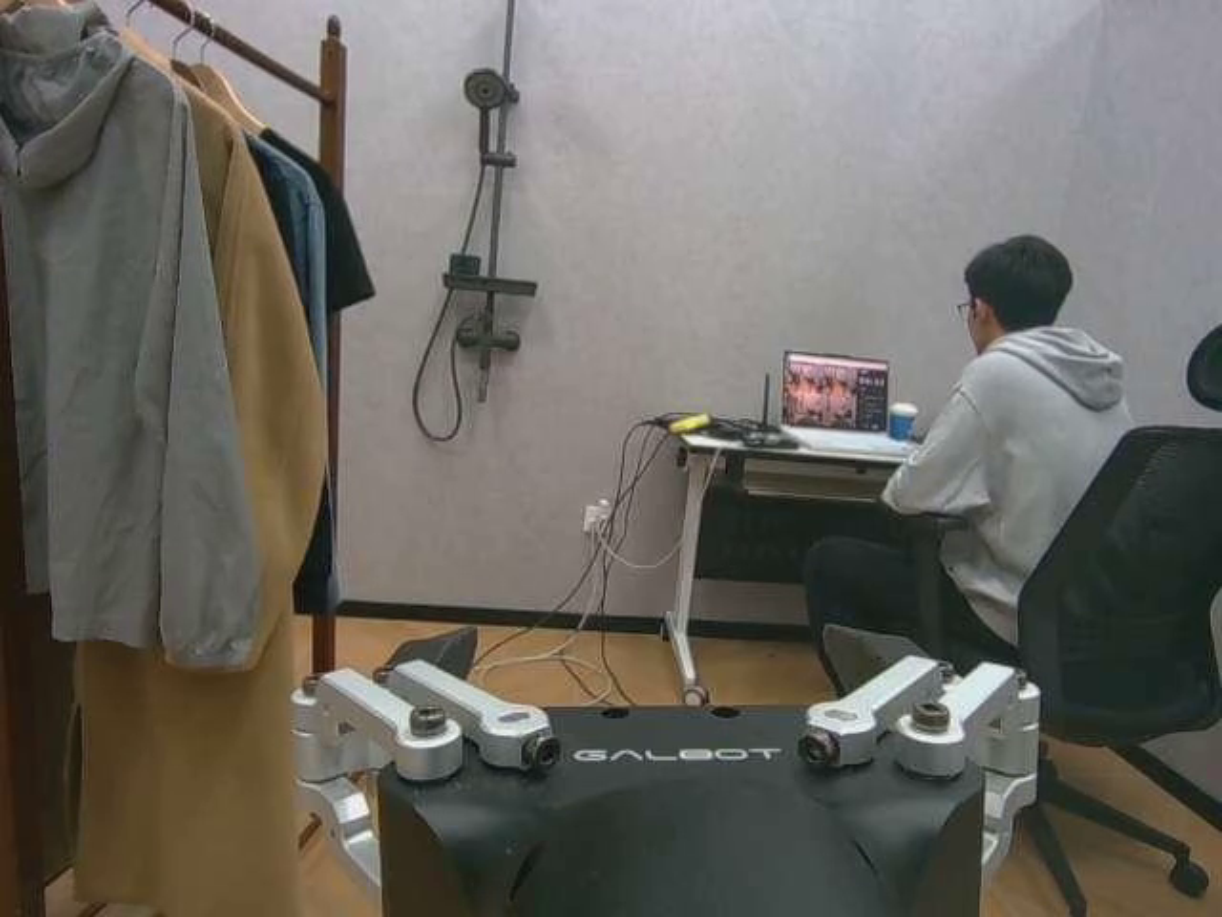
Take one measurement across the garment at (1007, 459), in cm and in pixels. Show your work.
True size ≈ 52.4 cm
Opposite edges: (948, 570), (1075, 332)
Size in the image = √((1075 − 948)² + (570 − 332)²) = 270 px
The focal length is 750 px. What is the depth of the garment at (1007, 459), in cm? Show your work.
Distance from the camera = focal length × true size / size in the image = 750 × 52.4 / 270 = 145.6 cm
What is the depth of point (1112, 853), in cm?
160.7
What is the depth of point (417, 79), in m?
2.174
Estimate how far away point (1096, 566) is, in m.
1.287
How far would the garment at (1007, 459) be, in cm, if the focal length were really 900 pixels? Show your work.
Distance from the camera = focal length × true size / size in the image = 900 × 52.4 / 270 = 174.7 cm
